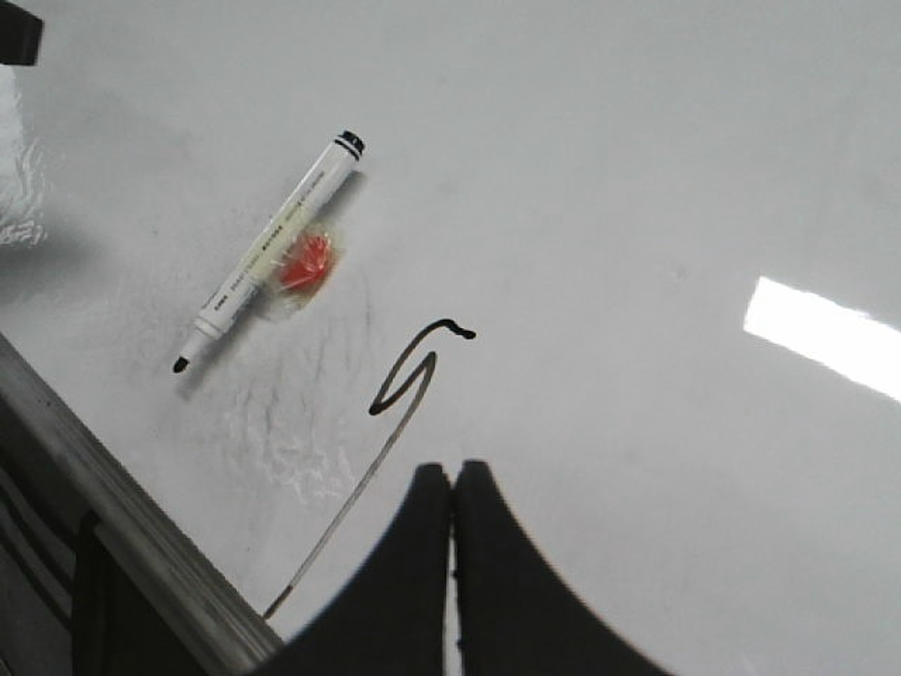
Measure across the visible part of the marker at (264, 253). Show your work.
True span ~ 14.5 cm
Edge pixels: (174, 371), (356, 136)
Span in pixels = sqrt((356 - 174)**2 + (371 - 136)**2) = 297 px
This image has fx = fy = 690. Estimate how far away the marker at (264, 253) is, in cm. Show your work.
Depth = focal length * true span / span in pixels = 690 * 14.5 / 297 = 33.7 cm
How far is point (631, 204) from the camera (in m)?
0.299
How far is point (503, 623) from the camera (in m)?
0.069
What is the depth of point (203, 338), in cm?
34.1
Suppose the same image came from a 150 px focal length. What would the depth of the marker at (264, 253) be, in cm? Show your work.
Depth = focal length * true span / span in pixels = 150 * 14.5 / 297 = 7.3 cm
